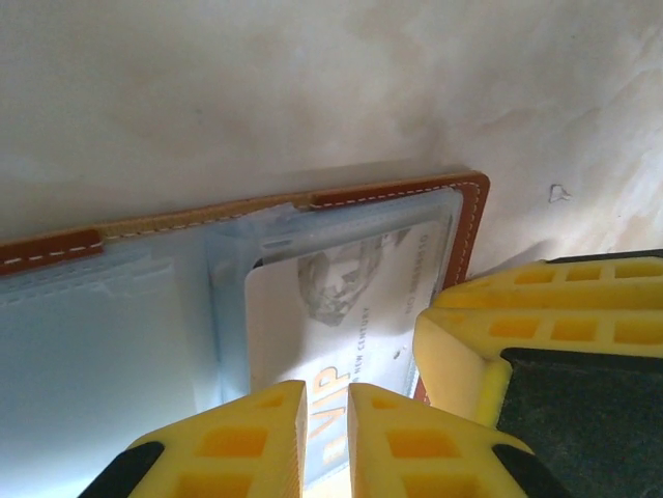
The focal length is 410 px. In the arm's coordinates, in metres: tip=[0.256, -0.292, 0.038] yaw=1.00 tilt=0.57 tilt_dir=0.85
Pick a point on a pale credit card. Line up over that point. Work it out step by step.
Pale credit card: at (342, 311)
Spot straight below the gripper: (305, 371)
Offset right in the image ≈ 0.011 m
Offset up in the image ≈ 0.014 m
Image right, in the arm's axes = (cos(yaw), sin(yaw)) = (cos(1.00), sin(1.00)) = (0.540, 0.841)
Image up, in the arm's axes = (-sin(yaw), cos(yaw)) = (-0.841, 0.540)
Move = offset right × image right + offset up × image up = 0.011 × (0.540, 0.841) + 0.014 × (-0.841, 0.540) = (-0.006, 0.017) m
Goal = tip + move = (0.256, -0.292) + (-0.006, 0.017) = (0.250, -0.275) m
Distance to move = √((-0.006)² + 0.017²) = 0.018 m
Lined up before the move (within 0.02 m)? 0.018 < 0.02, so yes
